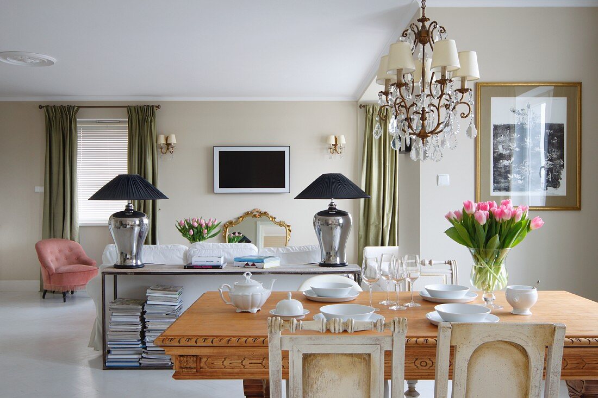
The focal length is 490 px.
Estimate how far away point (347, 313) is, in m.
1.861
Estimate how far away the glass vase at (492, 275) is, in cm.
209.6
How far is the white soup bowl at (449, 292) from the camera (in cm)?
226.6
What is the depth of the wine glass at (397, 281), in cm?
210.5
